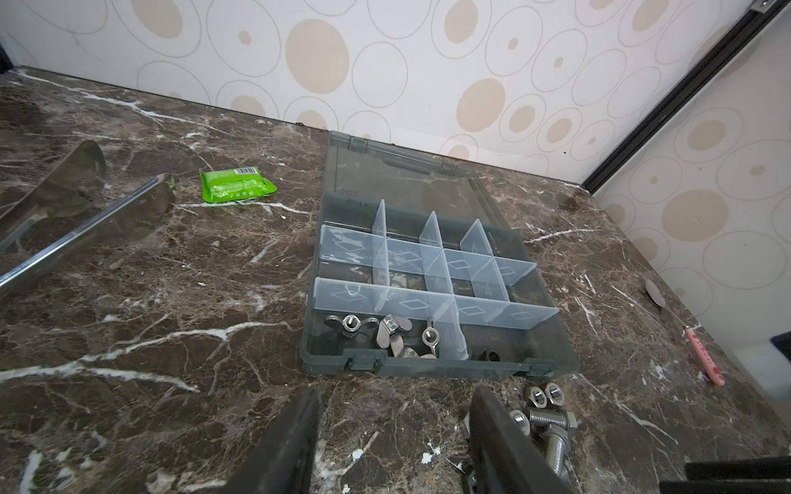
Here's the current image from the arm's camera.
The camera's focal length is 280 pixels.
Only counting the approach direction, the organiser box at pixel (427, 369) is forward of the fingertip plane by 5 inches.
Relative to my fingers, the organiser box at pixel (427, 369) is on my right.
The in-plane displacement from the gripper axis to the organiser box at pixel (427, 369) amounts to 1 inch to the right and 5 inches down.
